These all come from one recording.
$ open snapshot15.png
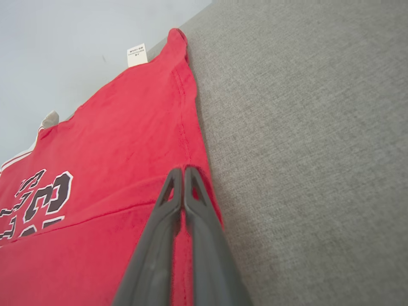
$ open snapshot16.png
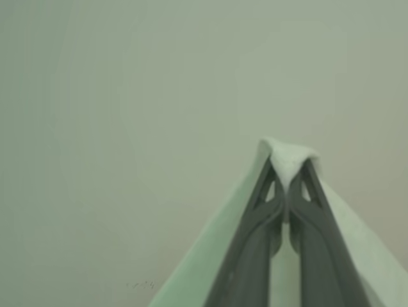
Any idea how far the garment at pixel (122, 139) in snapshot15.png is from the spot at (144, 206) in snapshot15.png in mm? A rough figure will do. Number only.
85

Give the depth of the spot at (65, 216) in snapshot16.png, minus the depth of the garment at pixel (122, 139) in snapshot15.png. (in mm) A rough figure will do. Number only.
77

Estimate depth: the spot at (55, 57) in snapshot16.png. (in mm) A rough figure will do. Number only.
331

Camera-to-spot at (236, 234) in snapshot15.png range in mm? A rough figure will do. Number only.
103

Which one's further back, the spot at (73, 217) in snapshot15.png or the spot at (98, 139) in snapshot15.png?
spot at (98, 139) in snapshot15.png

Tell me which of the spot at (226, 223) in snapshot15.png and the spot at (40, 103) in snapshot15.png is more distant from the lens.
spot at (40, 103) in snapshot15.png

